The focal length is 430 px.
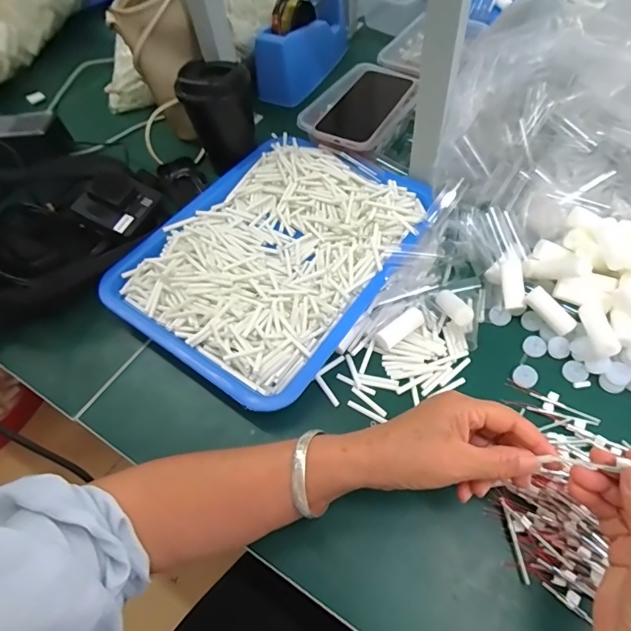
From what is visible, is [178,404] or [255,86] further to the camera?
[255,86]

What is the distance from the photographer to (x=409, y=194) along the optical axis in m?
0.51

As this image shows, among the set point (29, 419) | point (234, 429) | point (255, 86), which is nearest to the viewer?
point (234, 429)

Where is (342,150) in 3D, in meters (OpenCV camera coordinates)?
(0.034, -0.203, 0.533)

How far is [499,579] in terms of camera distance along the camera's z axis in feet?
1.05

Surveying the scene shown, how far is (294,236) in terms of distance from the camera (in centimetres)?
51.5

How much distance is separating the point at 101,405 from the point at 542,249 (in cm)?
46.7

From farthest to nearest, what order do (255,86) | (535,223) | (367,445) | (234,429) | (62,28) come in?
(62,28), (255,86), (535,223), (234,429), (367,445)

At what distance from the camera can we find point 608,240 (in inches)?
15.97

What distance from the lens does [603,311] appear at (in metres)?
0.40

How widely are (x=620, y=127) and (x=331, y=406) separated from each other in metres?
0.43

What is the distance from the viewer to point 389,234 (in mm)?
472

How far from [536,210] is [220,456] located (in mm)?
408

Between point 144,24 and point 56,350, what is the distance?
384 millimetres

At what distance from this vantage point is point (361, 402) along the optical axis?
407 mm

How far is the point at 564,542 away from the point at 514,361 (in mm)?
158

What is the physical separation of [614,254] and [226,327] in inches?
14.81

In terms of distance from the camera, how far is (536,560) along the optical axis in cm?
32.1

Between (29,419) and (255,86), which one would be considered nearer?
(255,86)

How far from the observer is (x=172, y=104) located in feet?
1.92

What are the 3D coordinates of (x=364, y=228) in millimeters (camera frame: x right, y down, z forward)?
(55, -97, 483)

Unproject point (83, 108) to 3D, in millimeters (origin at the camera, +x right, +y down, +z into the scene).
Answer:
(-357, -319, 679)

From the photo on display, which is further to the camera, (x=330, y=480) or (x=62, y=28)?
(x=62, y=28)
